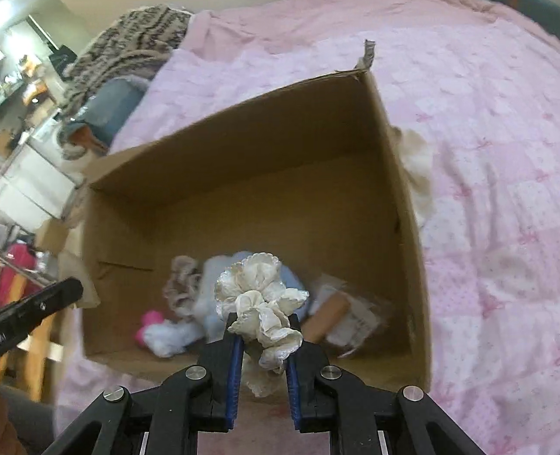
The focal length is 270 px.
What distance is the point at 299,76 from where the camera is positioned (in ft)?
1.726

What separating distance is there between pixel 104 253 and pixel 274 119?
0.707 ft

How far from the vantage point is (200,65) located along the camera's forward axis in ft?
2.319

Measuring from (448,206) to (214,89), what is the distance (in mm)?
566

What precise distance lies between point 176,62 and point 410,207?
82.4cm

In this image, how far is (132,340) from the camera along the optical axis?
0.245 meters

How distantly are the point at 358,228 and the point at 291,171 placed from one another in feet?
0.279

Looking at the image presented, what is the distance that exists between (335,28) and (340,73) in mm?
839

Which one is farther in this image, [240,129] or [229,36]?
[229,36]

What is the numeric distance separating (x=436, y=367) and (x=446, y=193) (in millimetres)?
177

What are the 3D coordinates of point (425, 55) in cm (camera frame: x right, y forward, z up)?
(31.1, 42.2, 37.3)

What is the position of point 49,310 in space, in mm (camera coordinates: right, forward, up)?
(-161, 129, -54)

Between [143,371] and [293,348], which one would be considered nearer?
[293,348]

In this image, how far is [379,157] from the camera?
0.726 feet

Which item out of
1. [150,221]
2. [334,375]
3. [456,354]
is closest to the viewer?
[334,375]

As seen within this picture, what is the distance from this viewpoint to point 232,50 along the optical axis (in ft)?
2.546

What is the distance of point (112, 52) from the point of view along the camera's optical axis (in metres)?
0.626

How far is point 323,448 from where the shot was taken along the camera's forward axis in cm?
15.1

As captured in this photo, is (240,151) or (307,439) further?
(240,151)

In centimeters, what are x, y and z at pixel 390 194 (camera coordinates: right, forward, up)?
(9.4, 21.4, 2.9)

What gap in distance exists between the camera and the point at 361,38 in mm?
581

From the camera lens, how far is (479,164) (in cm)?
24.3

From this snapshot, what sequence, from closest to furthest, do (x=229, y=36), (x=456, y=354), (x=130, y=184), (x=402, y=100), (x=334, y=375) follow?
(x=334, y=375) → (x=456, y=354) → (x=130, y=184) → (x=402, y=100) → (x=229, y=36)
